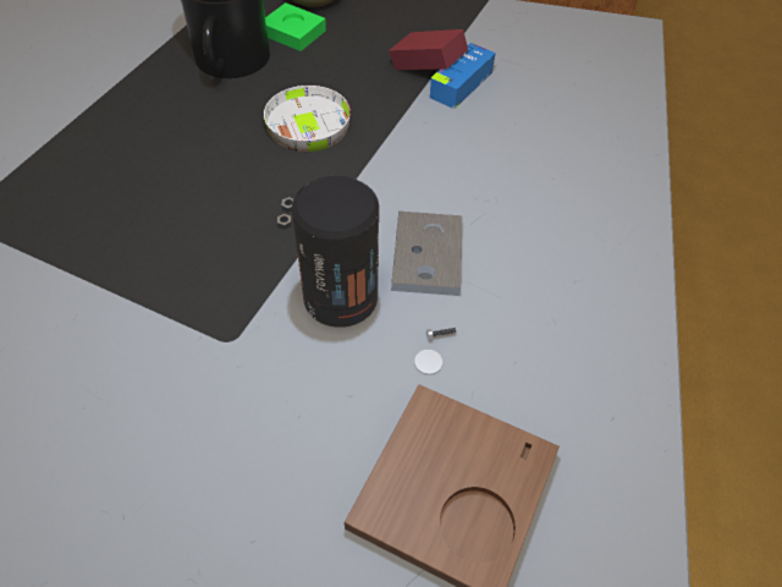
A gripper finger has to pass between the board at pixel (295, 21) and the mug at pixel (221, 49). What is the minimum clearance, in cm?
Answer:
about 0.8 centimetres
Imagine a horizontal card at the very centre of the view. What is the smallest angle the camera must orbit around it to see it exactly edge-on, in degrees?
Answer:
about 53°
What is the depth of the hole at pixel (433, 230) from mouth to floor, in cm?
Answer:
about 0.4 centimetres
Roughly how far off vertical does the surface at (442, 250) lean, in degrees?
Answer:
about 90°
